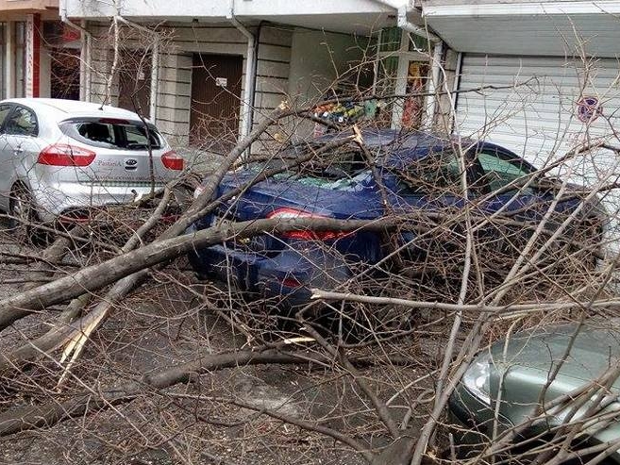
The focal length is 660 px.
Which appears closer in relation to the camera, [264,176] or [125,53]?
[264,176]

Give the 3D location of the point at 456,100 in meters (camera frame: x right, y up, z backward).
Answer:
(2.25, 2.04, -10.21)

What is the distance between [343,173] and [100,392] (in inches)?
101

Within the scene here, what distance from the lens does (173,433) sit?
303cm

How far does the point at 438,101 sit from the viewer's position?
497 cm

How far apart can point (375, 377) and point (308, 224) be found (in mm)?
1009

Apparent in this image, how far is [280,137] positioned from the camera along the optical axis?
5.32 metres

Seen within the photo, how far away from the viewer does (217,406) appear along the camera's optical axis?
3432 mm

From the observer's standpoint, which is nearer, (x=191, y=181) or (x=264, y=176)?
(x=264, y=176)

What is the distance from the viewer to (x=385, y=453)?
9.68 feet

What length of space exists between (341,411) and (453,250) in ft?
4.56

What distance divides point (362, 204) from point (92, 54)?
1449 cm

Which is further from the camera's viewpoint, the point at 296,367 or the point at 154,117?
the point at 154,117

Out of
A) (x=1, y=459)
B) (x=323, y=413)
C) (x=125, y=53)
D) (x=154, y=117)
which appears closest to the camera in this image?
(x=1, y=459)

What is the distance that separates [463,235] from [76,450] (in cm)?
243

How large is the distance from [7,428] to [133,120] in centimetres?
486

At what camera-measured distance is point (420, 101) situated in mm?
6502

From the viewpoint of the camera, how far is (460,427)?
2.83m

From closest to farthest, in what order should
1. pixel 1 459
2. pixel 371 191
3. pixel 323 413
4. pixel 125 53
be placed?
pixel 1 459 < pixel 323 413 < pixel 371 191 < pixel 125 53

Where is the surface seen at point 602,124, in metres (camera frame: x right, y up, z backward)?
(3.74, 1.39, -8.46)

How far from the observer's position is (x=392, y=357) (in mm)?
4005

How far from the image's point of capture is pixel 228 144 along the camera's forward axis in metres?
5.82

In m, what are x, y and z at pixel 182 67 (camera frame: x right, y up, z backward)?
(-3.14, 4.07, -16.36)
